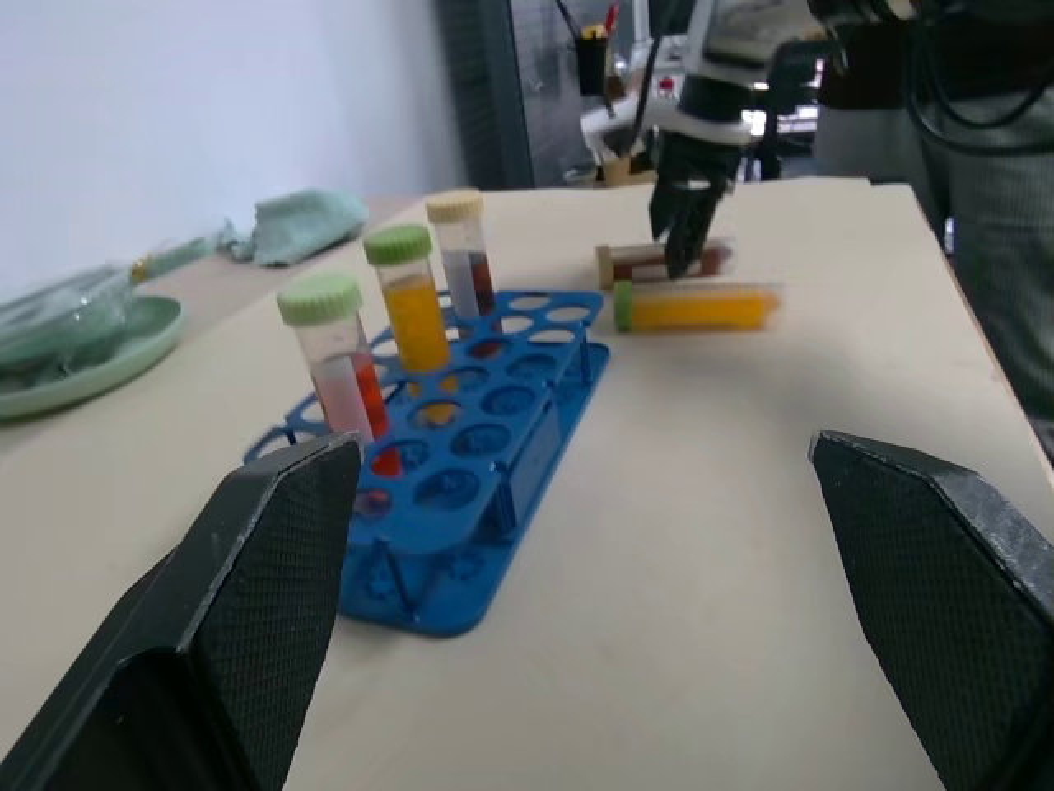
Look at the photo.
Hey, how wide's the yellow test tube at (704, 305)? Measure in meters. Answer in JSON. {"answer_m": 0.029}
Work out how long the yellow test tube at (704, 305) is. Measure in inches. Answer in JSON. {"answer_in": 4.4}
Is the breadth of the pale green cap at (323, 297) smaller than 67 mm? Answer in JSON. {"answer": true}
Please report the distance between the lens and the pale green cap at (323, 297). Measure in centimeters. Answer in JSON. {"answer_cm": 26.0}
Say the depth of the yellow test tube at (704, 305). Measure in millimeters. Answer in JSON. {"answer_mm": 445}
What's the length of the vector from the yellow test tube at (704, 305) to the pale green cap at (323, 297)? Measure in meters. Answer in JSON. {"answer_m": 0.276}
